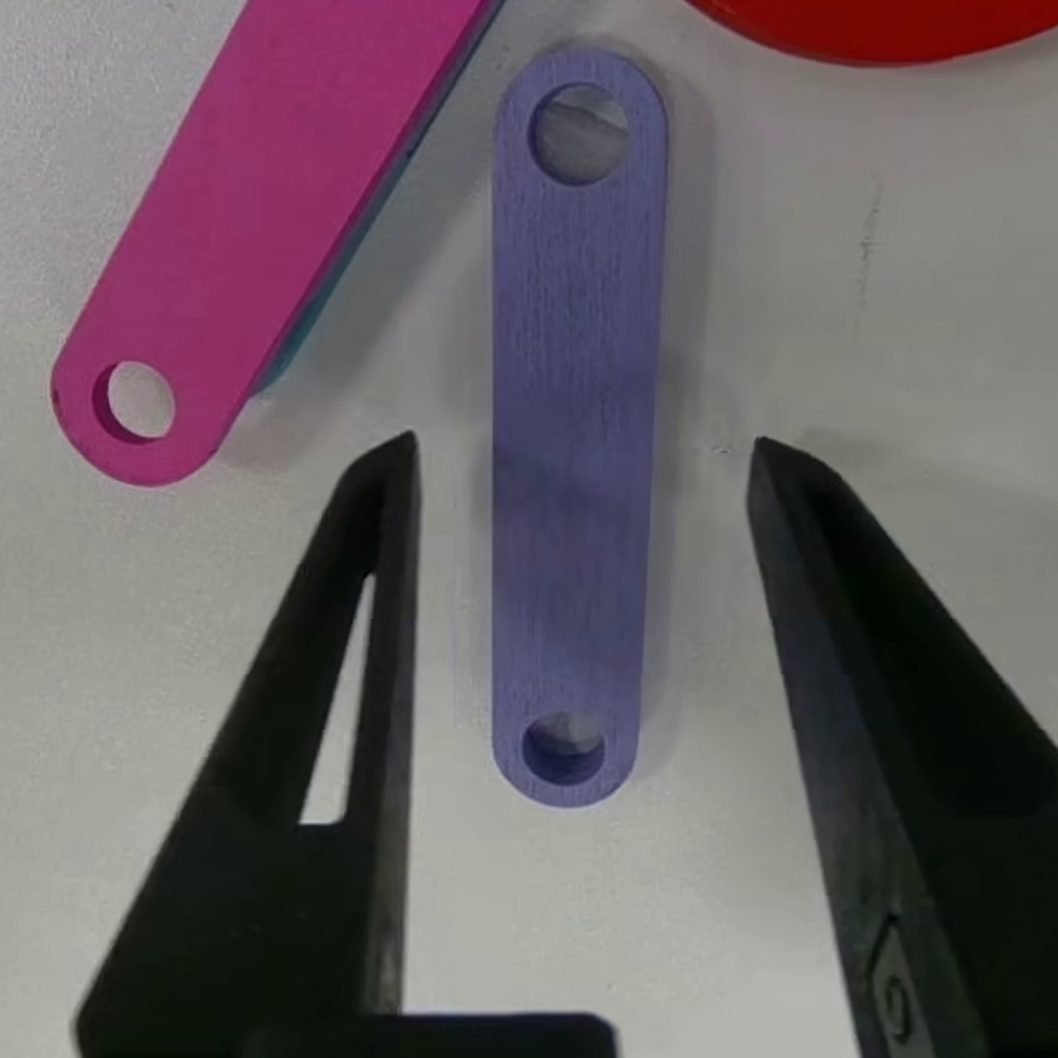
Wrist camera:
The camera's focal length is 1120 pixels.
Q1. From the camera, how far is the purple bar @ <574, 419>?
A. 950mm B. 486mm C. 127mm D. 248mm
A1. C.

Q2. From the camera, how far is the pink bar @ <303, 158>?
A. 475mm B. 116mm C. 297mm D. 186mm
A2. B.

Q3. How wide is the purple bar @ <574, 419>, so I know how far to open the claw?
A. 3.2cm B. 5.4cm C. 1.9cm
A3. C.

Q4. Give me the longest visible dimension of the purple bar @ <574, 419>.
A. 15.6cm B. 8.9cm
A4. B.

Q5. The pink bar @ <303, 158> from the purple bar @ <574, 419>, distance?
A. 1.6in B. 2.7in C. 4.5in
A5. A.

